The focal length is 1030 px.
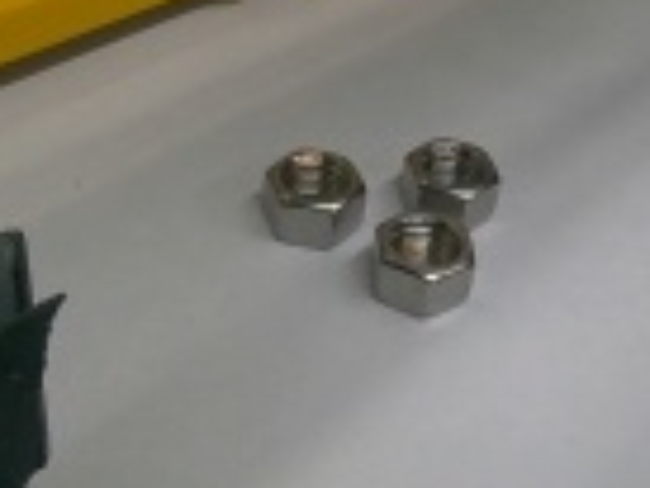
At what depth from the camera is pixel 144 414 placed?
19.8 cm

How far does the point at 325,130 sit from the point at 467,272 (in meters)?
0.068

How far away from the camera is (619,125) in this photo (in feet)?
0.926

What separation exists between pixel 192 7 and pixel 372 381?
14.5 centimetres

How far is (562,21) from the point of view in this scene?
0.322 m

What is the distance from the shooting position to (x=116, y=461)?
0.190 metres

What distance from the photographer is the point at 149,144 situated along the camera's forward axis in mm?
257

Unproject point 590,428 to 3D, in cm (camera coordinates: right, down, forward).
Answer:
(5.4, 3.7, 20.4)

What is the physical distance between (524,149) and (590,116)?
0.094 ft

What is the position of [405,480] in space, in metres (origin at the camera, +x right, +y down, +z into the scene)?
(0.015, 0.044, 0.192)

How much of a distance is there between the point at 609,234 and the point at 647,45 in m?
0.099

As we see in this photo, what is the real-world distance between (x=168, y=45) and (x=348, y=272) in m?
0.098

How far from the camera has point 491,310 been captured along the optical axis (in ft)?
0.740

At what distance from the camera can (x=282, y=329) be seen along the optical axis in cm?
21.7

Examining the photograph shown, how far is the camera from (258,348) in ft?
0.698

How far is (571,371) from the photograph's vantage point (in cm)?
21.4

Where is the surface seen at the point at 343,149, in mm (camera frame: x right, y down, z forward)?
(5, -24, 263)
